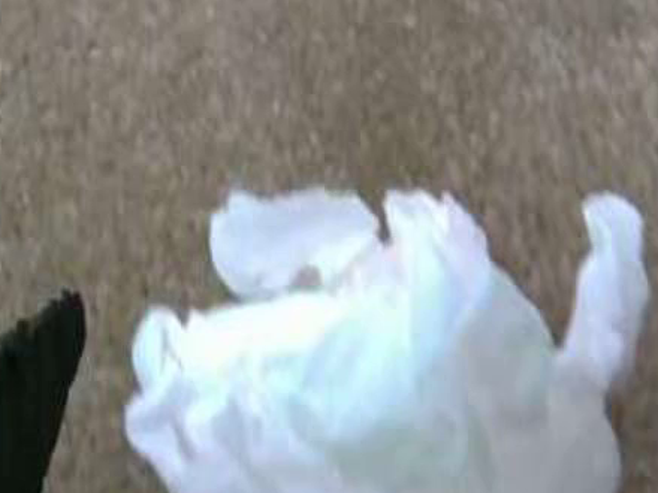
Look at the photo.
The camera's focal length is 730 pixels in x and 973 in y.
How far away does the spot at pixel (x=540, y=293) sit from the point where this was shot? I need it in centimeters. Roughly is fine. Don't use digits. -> Fourteen centimetres
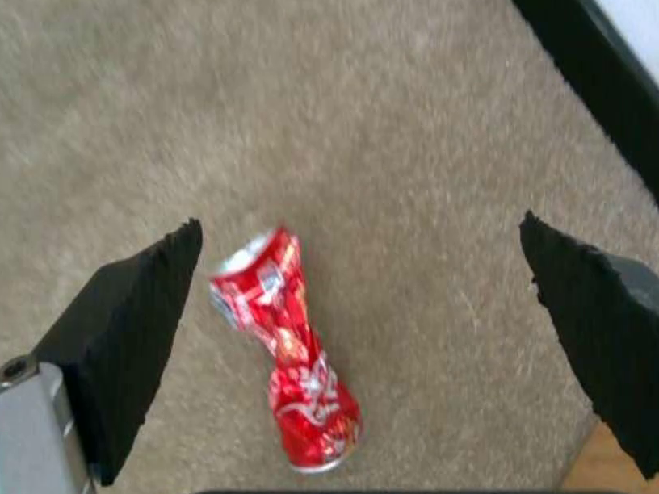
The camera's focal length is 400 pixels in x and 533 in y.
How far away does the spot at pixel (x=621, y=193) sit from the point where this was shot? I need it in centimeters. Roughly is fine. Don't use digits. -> Thirty-six centimetres
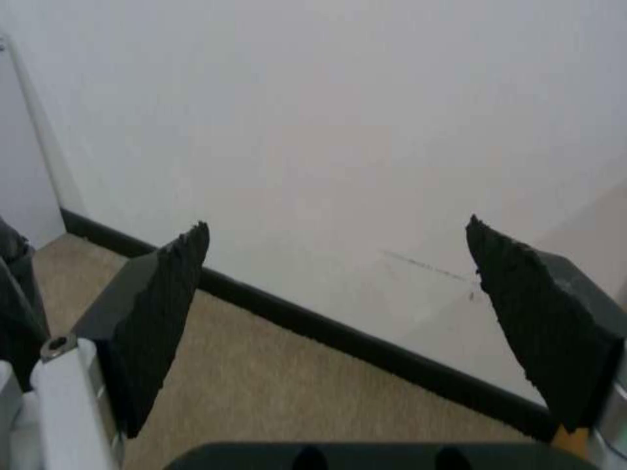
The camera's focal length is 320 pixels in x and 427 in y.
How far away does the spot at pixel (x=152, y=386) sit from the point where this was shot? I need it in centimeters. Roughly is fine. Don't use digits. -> Eight centimetres
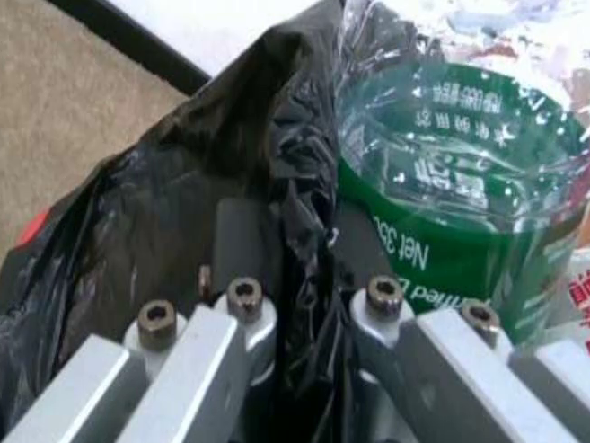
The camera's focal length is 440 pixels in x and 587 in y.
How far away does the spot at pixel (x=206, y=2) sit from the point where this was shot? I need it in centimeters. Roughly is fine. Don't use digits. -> Sixty-eight centimetres
